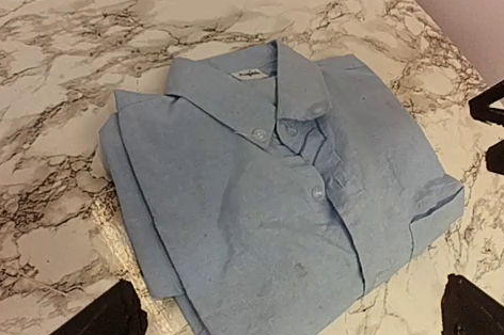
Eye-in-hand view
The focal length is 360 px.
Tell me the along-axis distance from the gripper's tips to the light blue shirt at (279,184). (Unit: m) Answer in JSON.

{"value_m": 0.170}

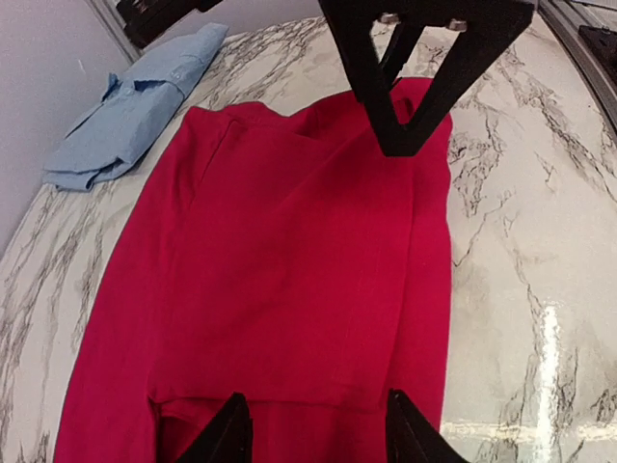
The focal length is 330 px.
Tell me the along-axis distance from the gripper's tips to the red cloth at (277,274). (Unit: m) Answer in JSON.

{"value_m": 0.080}

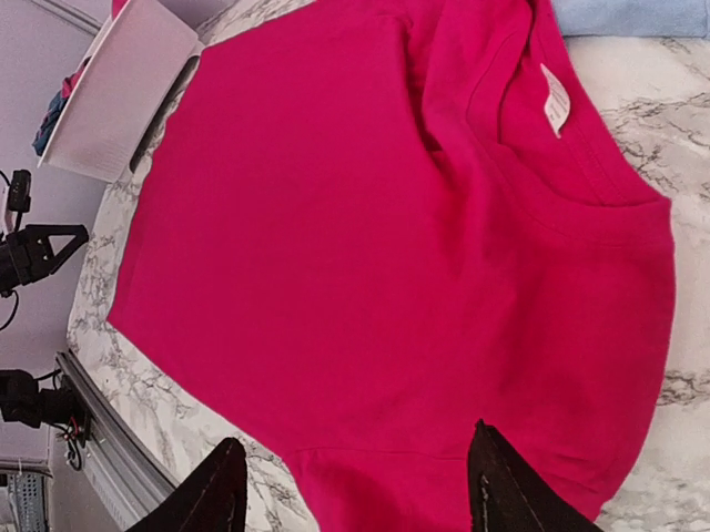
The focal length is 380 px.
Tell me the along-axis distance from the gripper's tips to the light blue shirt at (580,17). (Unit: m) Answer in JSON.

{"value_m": 0.167}

